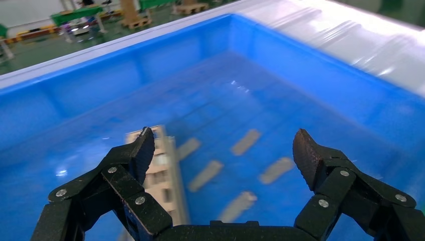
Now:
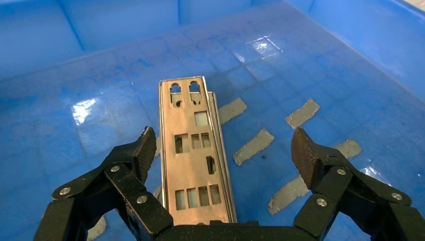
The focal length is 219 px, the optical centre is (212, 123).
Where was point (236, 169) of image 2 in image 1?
[191, 195]
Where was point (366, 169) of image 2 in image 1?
hidden
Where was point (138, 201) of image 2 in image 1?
on the gripper
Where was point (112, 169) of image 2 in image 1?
on the gripper
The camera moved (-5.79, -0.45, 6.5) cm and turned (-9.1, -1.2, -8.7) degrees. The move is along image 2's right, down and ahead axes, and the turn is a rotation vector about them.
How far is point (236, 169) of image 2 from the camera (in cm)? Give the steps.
Match in image 1: (191, 195)
Lens distortion: small
With the camera's turn undone = (191, 195) rotated by (9.1, 1.2, 8.7) degrees = (189, 155)
Disparity in x = 189 - 236 = -47 px
Pixels from centre = 189 - 212 = -23 px
Depth = (focal length × move right - pixels from centre × move ahead) / disparity = (219 × (-5.79) - (-23) × 6.5) / (-47) = (-1268.01 - (-149.5)) / (-47) = -1118.51 / (-47) = 23.8 cm
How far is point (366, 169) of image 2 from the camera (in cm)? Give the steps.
Match in image 1: hidden, so can't triangulate
Depth ≈ 24.7 cm
